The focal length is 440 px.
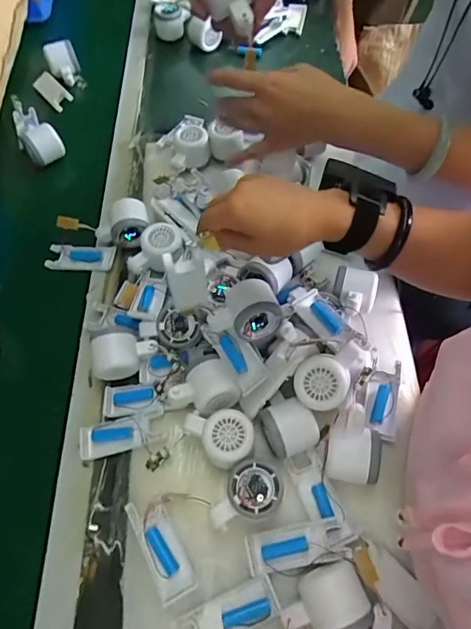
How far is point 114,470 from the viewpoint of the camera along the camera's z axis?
51.7 cm

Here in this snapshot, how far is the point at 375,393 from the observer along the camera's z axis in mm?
544

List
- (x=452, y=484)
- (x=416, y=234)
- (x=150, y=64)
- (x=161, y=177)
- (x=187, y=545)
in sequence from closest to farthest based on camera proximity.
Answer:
(x=452, y=484), (x=416, y=234), (x=187, y=545), (x=161, y=177), (x=150, y=64)

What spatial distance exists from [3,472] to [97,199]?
1.648 feet

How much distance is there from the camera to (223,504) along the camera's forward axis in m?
0.460

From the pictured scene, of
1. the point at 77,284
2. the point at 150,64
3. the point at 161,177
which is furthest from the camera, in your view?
the point at 150,64

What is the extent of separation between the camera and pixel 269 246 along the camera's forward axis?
0.390m

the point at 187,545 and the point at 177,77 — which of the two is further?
the point at 177,77

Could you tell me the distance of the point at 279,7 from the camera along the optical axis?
2.999 feet

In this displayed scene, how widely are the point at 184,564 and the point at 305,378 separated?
0.756ft

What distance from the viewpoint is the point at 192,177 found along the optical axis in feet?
2.330

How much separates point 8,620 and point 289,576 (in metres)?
0.508

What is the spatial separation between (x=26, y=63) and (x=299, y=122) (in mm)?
733

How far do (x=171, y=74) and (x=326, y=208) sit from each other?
2.229ft

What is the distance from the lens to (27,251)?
0.745 metres

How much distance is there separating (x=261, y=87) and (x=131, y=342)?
329 mm

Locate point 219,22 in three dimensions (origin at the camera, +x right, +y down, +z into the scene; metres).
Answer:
(-0.017, -0.311, 0.470)

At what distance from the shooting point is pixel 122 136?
783mm

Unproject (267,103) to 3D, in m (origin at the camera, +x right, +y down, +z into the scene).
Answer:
(0.032, -0.213, 0.446)

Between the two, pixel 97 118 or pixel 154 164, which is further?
pixel 97 118

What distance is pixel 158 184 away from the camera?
69.5 cm

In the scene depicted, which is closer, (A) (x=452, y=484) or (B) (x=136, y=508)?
(A) (x=452, y=484)

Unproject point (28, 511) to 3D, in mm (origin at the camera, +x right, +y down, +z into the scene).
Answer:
(-359, 341, 762)
